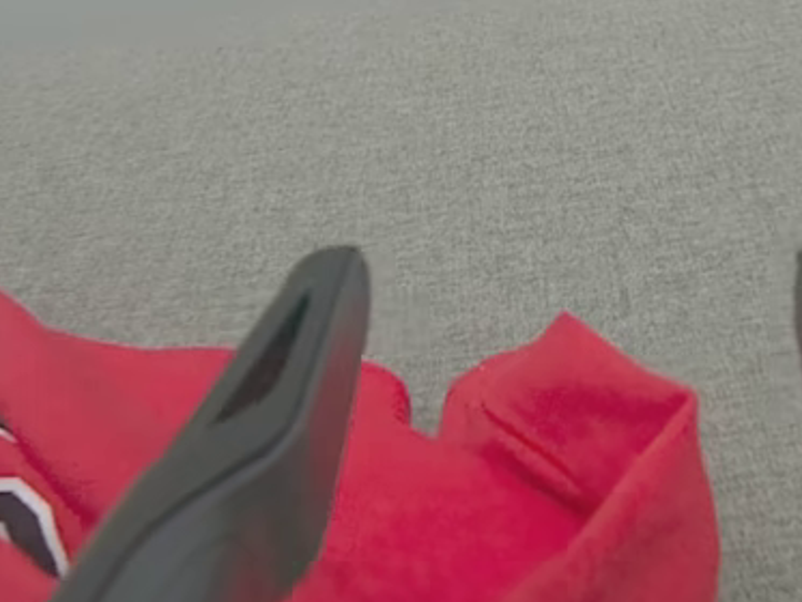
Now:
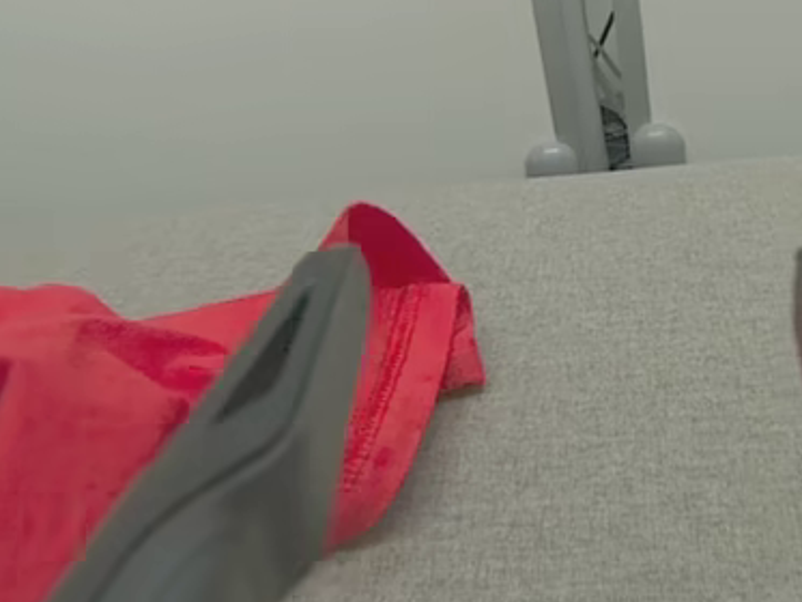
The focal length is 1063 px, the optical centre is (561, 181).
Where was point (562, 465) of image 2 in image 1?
[367, 244]
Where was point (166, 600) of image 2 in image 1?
on the gripper
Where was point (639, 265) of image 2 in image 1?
[465, 51]
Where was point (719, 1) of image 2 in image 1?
out of view
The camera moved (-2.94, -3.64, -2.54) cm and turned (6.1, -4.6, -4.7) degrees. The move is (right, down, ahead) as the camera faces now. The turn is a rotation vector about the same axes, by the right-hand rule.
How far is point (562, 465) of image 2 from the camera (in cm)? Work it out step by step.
Match in image 1: (367, 244)
Lens distortion: small
With the camera's turn undone = (367, 244) rotated by (-6.1, 4.6, 4.7) degrees = (443, 345)
Parallax in y = 345 - 465 = -120 px
Pixels from centre = 345 - 181 = 164 px
Depth = (focal length * move down - pixels from centre * move ahead) / parallax = (1063 * (-3.64) - 164 * (-2.54)) / (-120) = (-3869.32 - (-416.56)) / (-120) = -3452.76 / (-120) = 28.8 cm
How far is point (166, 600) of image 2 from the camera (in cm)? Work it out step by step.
Match in image 1: it moves with the camera, so can't triangulate
Depth by eye ~ 6.7 cm
